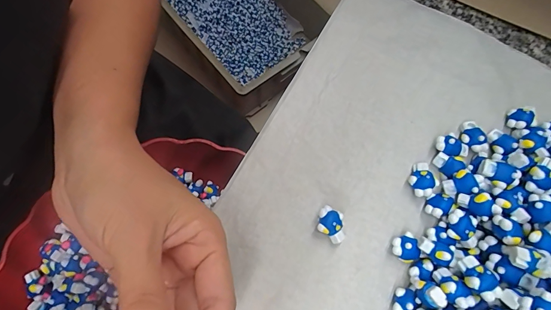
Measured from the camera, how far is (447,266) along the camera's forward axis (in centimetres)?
19.3

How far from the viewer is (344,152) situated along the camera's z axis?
0.742 feet

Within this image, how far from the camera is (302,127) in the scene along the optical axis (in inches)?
9.02

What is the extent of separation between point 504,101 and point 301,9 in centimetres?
89.2

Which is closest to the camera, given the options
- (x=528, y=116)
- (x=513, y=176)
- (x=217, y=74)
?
(x=513, y=176)

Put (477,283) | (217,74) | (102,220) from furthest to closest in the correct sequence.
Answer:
1. (217,74)
2. (477,283)
3. (102,220)

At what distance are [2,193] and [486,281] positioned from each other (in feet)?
0.89

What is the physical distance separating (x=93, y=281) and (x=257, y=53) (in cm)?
91.3

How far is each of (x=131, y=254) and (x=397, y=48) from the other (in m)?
0.22

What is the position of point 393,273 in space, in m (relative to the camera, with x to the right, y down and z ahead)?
(0.070, 0.071, 0.207)

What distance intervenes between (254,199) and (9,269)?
0.611ft

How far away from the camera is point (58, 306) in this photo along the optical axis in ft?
0.81

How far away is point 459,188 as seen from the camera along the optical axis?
0.681 ft

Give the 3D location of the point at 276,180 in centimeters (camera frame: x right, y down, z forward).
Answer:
(0.1, 1.6, 21.9)

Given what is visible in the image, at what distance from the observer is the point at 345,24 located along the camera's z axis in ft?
0.82

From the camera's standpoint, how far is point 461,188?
207 mm

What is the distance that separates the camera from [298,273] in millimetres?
204

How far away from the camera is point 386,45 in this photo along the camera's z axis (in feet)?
0.82

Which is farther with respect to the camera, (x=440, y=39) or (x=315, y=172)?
(x=440, y=39)

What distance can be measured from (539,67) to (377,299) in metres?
0.20

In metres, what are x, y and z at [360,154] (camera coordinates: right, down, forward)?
(0.056, -0.001, 0.227)

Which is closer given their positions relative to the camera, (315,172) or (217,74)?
(315,172)

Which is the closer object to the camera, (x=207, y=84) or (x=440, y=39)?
(x=440, y=39)
